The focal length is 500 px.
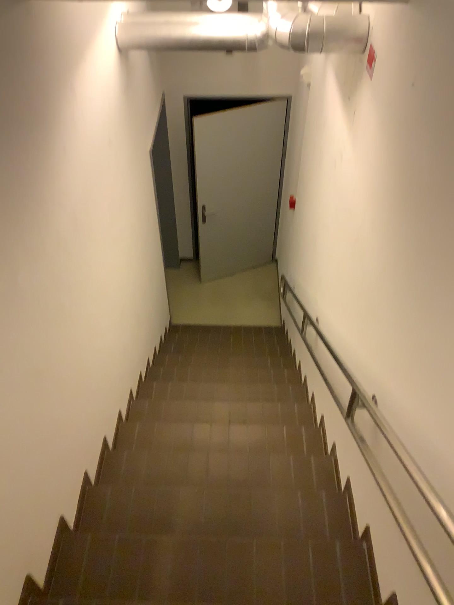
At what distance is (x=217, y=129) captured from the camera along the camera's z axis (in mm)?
4613

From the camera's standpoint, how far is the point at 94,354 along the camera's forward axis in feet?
7.86

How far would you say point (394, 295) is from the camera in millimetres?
1613

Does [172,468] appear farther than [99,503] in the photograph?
Yes

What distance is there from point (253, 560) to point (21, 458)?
93 cm

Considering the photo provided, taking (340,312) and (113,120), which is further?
(113,120)

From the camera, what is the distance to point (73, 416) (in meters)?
2.08

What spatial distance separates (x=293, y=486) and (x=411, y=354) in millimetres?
1126

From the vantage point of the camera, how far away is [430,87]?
1360mm

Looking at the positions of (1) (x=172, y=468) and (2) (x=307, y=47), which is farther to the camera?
(1) (x=172, y=468)

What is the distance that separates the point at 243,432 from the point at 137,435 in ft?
2.04

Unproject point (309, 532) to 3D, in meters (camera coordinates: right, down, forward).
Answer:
(0.33, 0.94, 1.99)

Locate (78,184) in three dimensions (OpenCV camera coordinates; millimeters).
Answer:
(-623, -471, 2109)

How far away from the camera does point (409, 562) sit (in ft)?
4.80

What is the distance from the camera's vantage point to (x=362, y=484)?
77.6 inches

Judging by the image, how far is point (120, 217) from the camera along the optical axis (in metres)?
2.93

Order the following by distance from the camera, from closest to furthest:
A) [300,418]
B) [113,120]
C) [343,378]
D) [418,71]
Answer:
[418,71] < [343,378] < [113,120] < [300,418]

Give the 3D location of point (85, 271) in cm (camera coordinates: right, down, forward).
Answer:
(-63, -11, 222)

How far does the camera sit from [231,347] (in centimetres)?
462

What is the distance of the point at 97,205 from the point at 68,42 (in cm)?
72

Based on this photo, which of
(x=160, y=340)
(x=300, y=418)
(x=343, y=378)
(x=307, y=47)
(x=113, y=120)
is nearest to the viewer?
(x=307, y=47)

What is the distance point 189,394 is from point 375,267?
205cm

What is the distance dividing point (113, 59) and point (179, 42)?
1.25 ft
